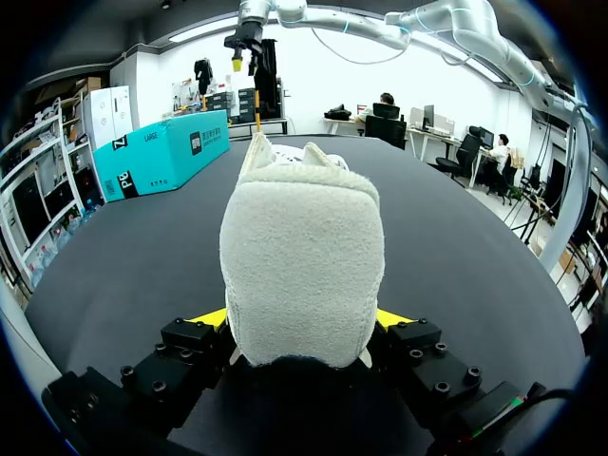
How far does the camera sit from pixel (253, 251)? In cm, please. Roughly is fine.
approximately 6 cm
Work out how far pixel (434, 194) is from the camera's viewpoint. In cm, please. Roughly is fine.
approximately 34 cm
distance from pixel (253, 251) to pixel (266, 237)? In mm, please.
approximately 6 mm
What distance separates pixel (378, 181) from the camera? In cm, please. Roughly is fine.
approximately 38 cm
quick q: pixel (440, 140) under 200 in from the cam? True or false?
true
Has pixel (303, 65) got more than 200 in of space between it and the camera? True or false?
false
